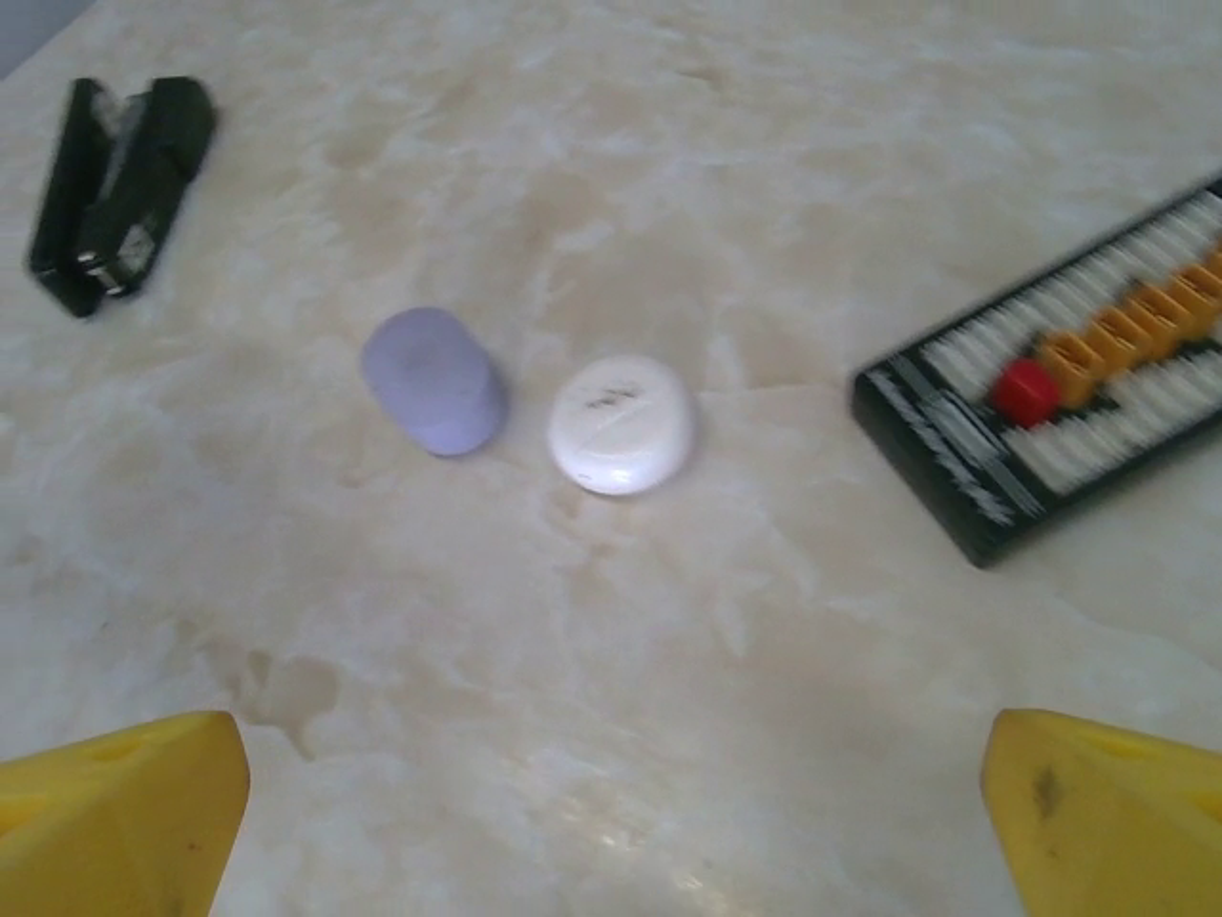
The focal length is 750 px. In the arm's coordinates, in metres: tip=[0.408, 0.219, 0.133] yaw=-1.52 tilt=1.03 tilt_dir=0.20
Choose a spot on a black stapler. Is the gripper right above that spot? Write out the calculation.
Black stapler: pixel (121, 190)
Where the gripper would land: (727, 843)
Offset right in the image ≈ -0.267 m
Offset up in the image ≈ 0.292 m
Image right, in the arm's axes = (cos(yaw), sin(yaw)) = (cos(-1.52), sin(-1.52)) = (0.051, -0.999)
Image up, in the arm's axes = (-sin(yaw), cos(yaw)) = (0.999, 0.051)
Move = offset right · image right + offset up · image up = -0.267 · (0.051, -0.999) + 0.292 · (0.999, 0.051) = (0.278, 0.282) m
New position = tip + move = (0.408, 0.219) + (0.278, 0.282) = (0.686, 0.501) m
Length of the move = √(0.278² + 0.282²) = 0.396 m
Lined up (within 0.02 m)? 0.396 ≥ 0.02, so no
